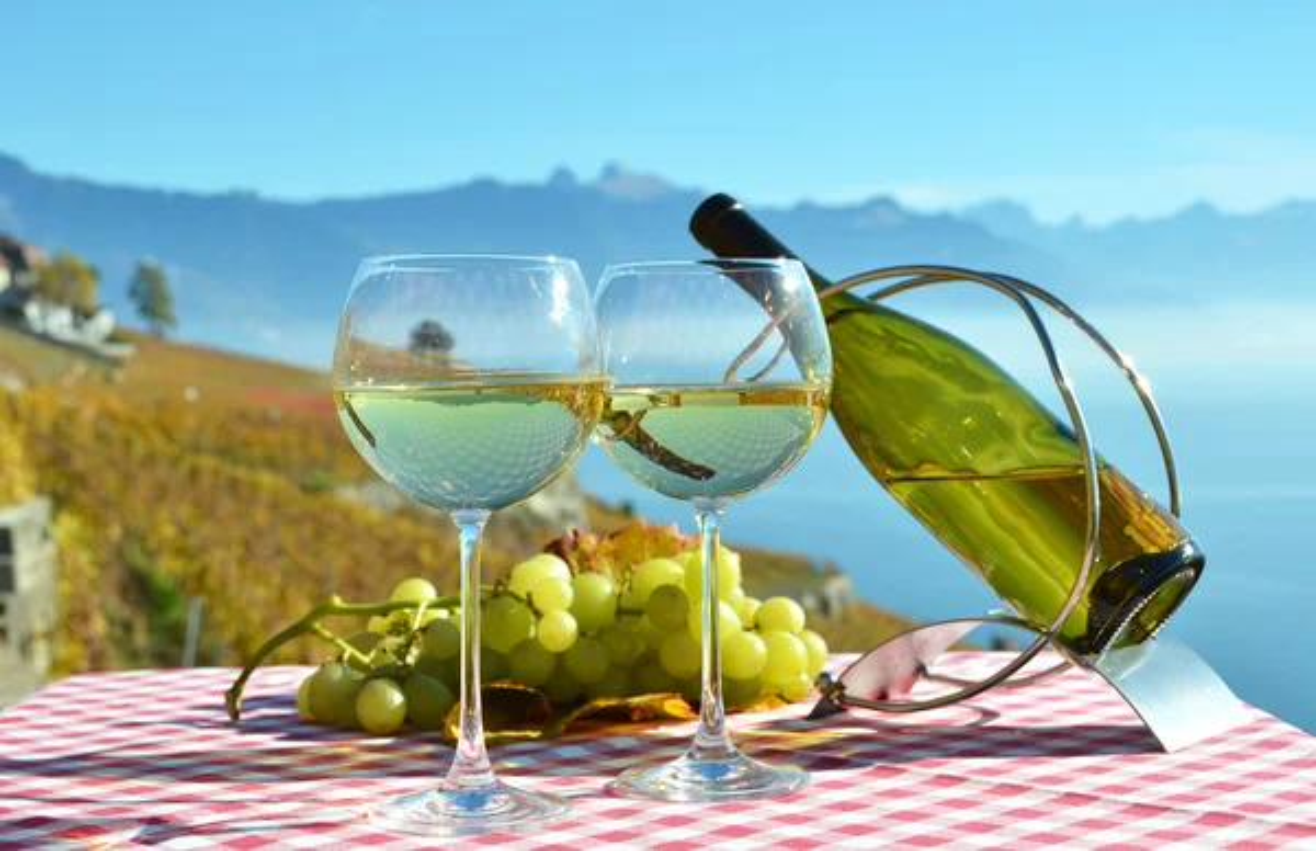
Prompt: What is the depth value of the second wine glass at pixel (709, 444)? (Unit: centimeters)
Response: 93.9

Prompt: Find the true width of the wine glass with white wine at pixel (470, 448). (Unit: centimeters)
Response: 8.4

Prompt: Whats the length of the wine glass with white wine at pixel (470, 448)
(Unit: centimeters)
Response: 21.3

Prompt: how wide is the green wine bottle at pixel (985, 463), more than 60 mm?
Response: Yep

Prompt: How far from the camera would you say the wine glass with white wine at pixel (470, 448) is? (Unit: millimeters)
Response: 885

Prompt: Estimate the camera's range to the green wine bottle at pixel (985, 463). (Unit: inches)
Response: 43.4

